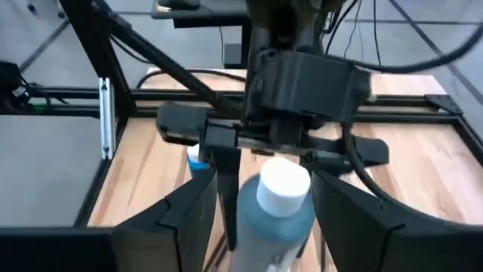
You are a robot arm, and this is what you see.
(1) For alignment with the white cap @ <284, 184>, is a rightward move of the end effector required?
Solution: yes
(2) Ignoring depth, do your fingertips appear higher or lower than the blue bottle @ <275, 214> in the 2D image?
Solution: higher
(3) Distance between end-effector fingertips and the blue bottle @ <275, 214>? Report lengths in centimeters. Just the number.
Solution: 3.5
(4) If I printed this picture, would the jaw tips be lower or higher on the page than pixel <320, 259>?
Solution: higher
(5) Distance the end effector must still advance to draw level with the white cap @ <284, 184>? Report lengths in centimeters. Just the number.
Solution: 1.6
